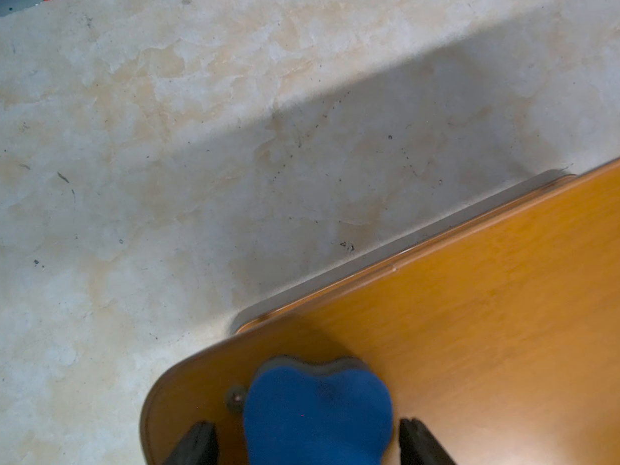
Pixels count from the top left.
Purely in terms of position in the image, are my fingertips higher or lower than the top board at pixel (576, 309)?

lower

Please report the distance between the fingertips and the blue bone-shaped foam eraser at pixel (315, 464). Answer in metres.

0.015m

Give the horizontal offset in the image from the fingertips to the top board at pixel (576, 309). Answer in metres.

right by 0.086m

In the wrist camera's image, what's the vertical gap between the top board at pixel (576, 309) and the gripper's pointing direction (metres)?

up by 0.022m

